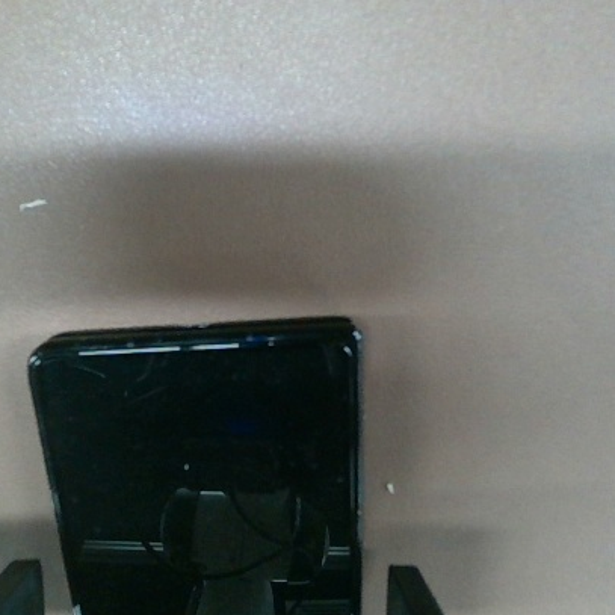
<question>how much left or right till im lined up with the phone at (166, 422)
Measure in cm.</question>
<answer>Left: 1.0cm.</answer>
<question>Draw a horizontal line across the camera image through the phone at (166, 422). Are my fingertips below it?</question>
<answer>Yes.</answer>
